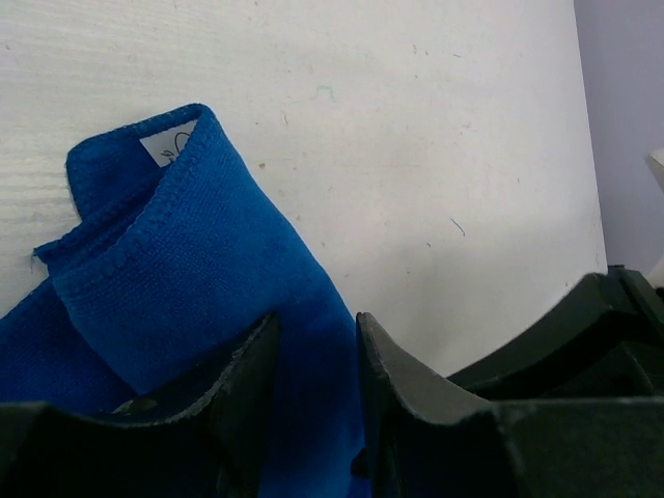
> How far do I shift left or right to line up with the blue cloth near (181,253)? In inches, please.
From here, 1.4 in to the left.
